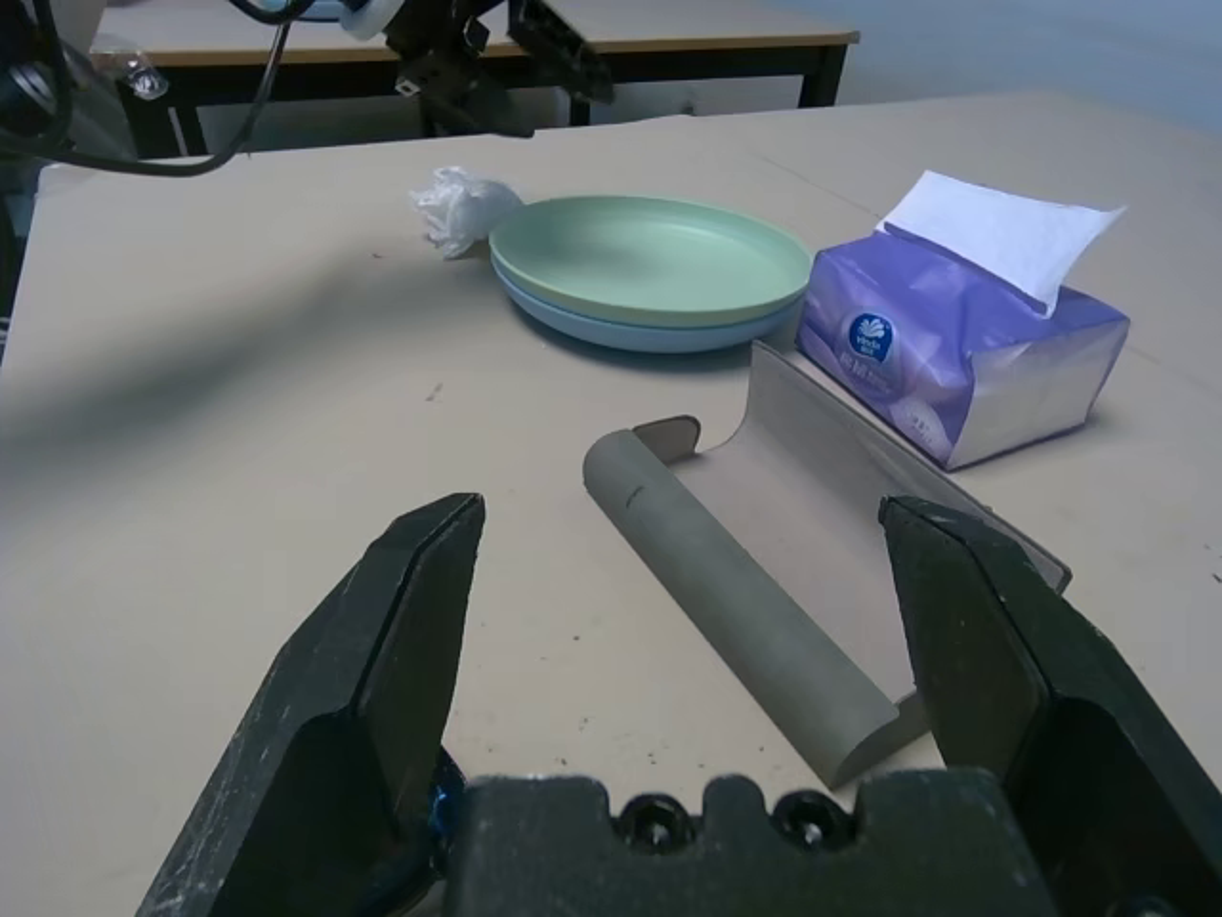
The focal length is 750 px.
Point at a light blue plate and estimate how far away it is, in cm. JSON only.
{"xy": [617, 335], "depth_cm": 37.8}
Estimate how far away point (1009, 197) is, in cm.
36.1
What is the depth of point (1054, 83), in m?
1.48
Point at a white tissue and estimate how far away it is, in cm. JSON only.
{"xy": [1024, 239], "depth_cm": 33.9}
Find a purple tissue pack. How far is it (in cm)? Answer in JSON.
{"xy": [957, 358], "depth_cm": 32.2}
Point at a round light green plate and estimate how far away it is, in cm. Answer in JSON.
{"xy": [655, 262], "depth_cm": 47.4}
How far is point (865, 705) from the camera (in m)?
0.21
